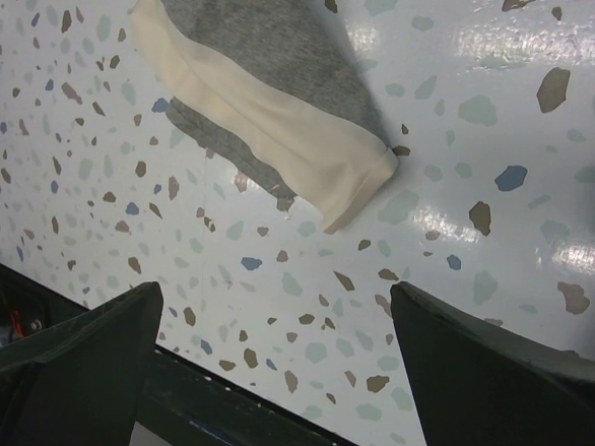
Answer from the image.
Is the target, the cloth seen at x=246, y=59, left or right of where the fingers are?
left
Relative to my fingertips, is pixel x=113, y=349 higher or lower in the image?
lower
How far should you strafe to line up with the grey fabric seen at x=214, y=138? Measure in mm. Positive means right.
-46
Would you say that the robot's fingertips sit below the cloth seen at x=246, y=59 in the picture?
yes
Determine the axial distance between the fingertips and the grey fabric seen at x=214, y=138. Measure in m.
0.164
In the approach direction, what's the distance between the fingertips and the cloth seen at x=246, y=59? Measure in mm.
151
